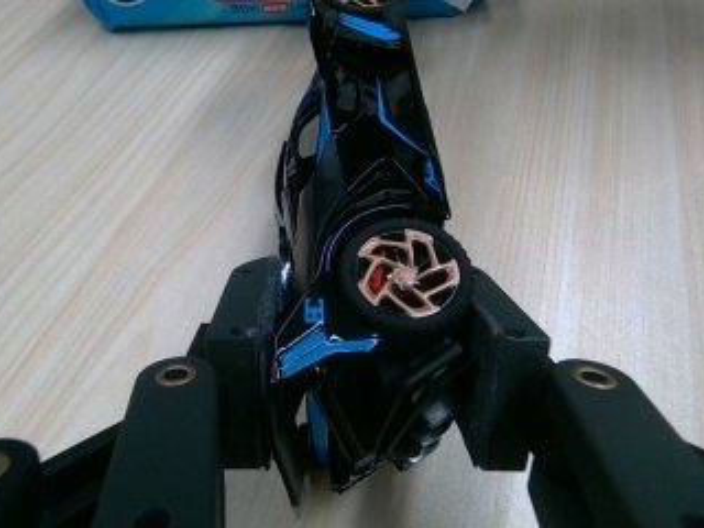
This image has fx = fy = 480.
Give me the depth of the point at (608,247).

Close to 16.2 cm.

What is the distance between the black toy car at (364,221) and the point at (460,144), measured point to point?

Approximately 11.9 cm.

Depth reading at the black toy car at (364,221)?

Estimated at 8.5 cm.

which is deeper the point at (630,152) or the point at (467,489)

Probably the point at (630,152).

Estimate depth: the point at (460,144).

Looks like 19.0 cm.

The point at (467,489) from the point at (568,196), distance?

The distance is about 10.7 cm.

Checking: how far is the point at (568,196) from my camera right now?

Its depth is about 17.4 cm.

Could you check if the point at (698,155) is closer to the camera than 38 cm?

yes

